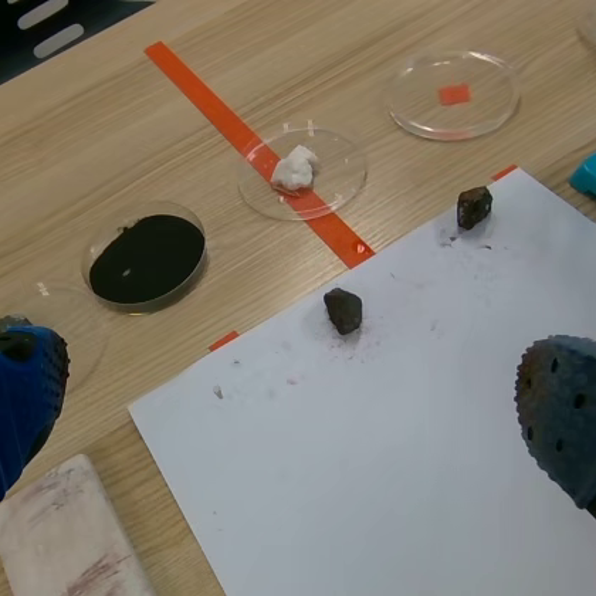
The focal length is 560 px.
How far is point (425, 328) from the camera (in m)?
0.323
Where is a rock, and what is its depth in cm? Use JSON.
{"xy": [345, 305], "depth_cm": 31.9}
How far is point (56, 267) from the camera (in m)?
0.406
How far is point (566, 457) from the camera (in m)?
0.095
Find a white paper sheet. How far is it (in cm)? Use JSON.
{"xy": [383, 531], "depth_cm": 27.3}
